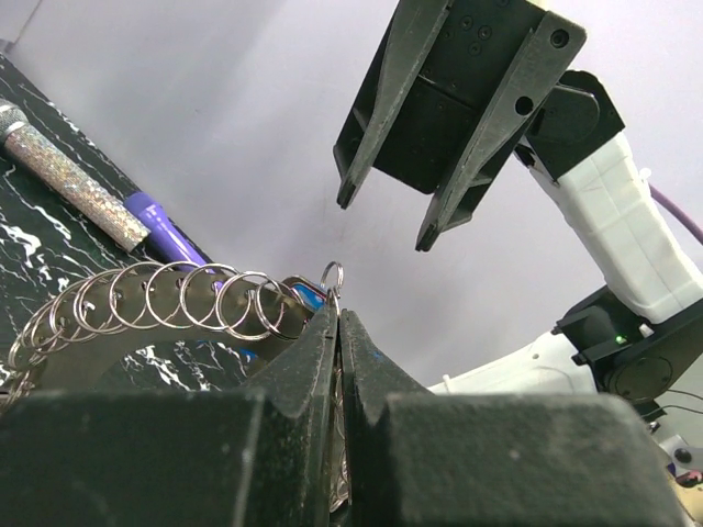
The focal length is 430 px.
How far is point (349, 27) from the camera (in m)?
0.602
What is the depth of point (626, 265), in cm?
35.7
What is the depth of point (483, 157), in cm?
18.1
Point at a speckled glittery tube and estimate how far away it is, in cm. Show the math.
Pixel: (30, 148)
Edges: (66, 198), (86, 174)
Span in pixels = √((86 − 66)² + (198 − 174)²) = 31 px
Physical span ≈ 3.7 cm
Distance from the camera = focal length × physical span / span in pixels = 430 × 3.7 / 31 = 51.3 cm
